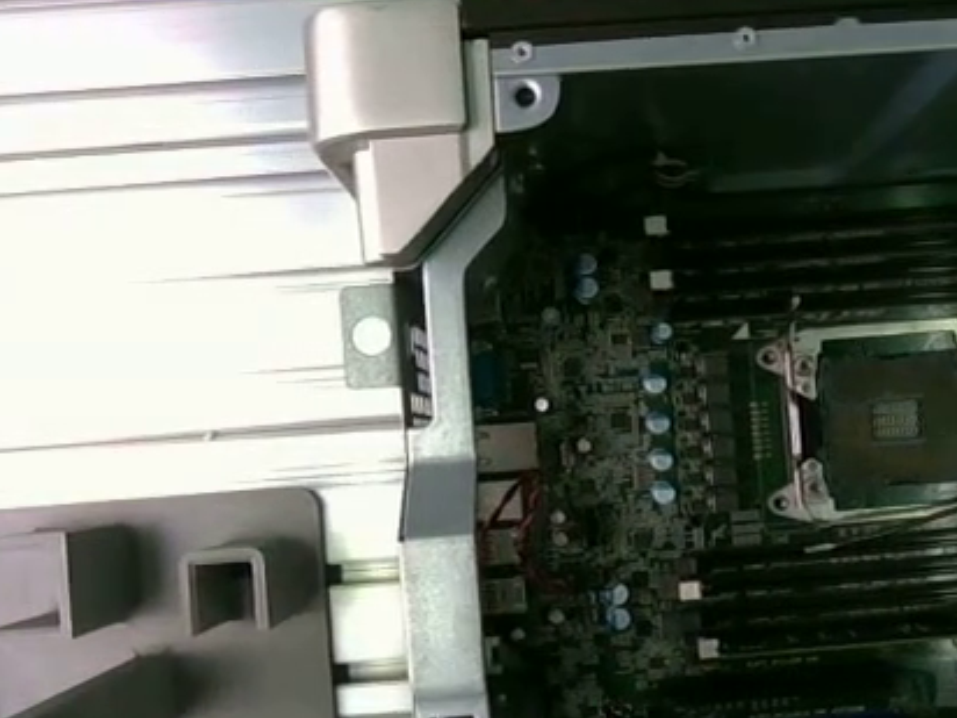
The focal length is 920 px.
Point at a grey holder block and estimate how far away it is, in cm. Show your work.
Location: (77, 572)
Endpoints: (53, 530), (58, 630)
Size in the image = √((58 - 53)² + (630 - 530)²) = 100 px
Real size ≈ 3.5 cm
Depth = focal length × real size / size in the image = 920 × 3.5 / 100 = 32.2 cm
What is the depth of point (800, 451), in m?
0.349
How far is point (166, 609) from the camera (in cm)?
36.1
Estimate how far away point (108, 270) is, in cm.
36.7
